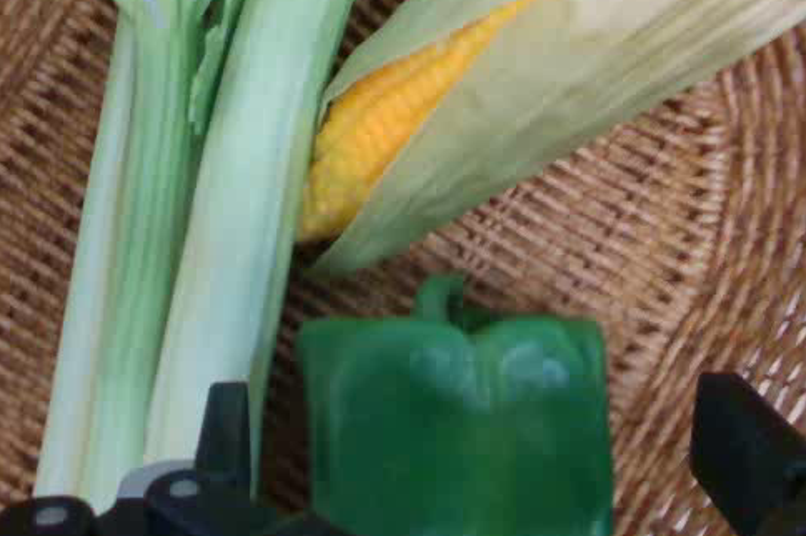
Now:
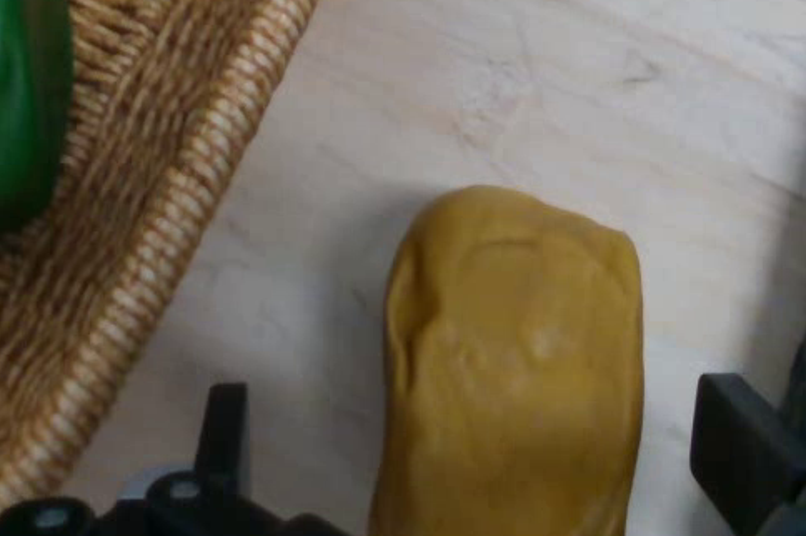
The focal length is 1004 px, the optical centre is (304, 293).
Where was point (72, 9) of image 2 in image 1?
hidden
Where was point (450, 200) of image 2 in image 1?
out of view
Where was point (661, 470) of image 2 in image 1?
out of view
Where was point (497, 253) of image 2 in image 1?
out of view
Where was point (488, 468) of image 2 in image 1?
out of view
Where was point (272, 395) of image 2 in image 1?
out of view
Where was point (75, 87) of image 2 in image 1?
hidden
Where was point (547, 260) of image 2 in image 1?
out of view
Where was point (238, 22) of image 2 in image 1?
hidden
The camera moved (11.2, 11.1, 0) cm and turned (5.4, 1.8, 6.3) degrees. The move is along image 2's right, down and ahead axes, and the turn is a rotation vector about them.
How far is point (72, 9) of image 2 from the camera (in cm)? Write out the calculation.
In image 1: hidden, so can't triangulate
Estimated depth ≈ 24.9 cm
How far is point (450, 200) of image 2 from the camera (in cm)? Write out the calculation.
In image 1: out of view, so can't triangulate
Estimated depth ≈ 21.3 cm
